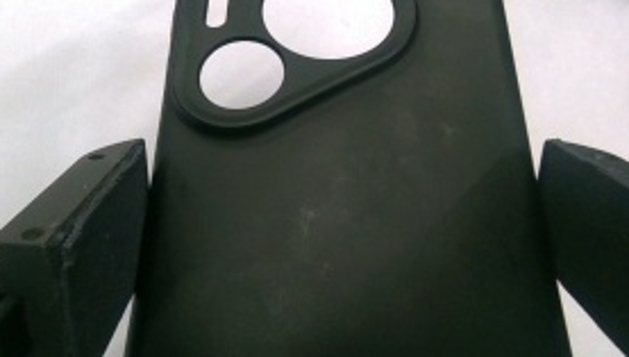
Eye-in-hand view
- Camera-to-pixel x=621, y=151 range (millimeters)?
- About 220 millimeters.
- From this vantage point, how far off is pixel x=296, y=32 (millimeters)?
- It's roughly 205 millimeters from the lens.
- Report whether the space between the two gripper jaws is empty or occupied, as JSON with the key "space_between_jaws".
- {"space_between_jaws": "occupied"}
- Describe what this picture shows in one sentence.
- A black phone case with camera cutouts lies on a white surface between the two dark jaws of a gripper.
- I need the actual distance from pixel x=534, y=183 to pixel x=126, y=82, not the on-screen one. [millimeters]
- Roughly 141 millimeters.
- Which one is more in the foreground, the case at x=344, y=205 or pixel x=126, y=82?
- Looks like the case at x=344, y=205.
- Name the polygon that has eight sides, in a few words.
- An octagon
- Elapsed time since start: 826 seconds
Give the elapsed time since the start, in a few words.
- 826 seconds
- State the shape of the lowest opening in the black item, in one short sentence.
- It is round.
